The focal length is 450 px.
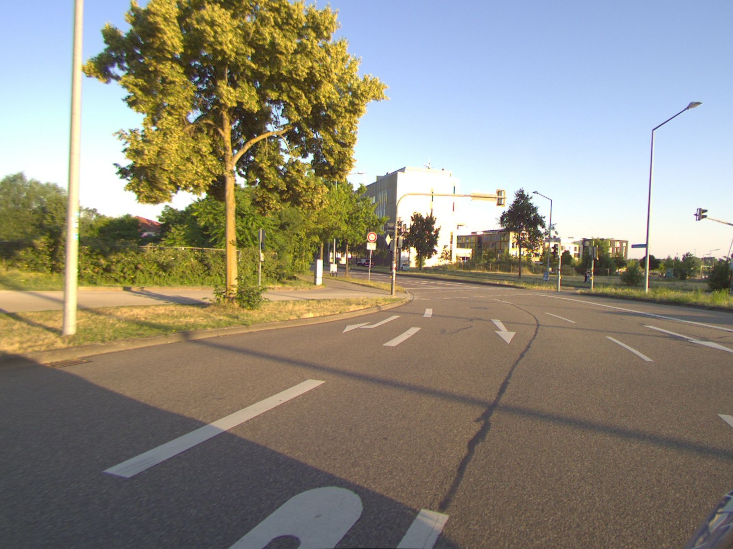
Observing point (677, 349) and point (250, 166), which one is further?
point (250, 166)

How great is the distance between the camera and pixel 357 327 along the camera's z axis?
10955 mm

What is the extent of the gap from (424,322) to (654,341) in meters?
5.24

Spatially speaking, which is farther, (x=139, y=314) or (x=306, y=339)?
(x=139, y=314)

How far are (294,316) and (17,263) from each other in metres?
16.7

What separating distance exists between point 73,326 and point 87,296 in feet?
19.3

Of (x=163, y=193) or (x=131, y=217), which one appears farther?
(x=131, y=217)

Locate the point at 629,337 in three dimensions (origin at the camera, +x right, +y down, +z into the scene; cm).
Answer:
(589, 136, 1008)

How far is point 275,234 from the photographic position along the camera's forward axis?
95.5ft

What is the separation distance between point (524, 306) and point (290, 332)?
37.7 ft

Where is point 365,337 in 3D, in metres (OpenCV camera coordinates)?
(-0.01, 1.25, 9.40)

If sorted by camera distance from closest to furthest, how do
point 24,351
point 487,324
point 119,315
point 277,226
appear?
point 24,351
point 119,315
point 487,324
point 277,226

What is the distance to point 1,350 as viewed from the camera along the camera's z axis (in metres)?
6.52

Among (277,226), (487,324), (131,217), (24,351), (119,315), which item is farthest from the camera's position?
(131,217)

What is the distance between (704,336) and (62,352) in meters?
13.0

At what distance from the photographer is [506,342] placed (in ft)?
29.6

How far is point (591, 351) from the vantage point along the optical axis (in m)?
8.22

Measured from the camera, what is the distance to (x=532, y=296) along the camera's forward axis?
23.5 m

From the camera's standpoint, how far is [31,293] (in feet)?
46.4

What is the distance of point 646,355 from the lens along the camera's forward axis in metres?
7.96

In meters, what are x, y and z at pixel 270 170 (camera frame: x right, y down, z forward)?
(-2.83, -2.96, 13.52)

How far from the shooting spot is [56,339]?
753cm

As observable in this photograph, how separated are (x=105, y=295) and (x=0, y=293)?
8.68 ft
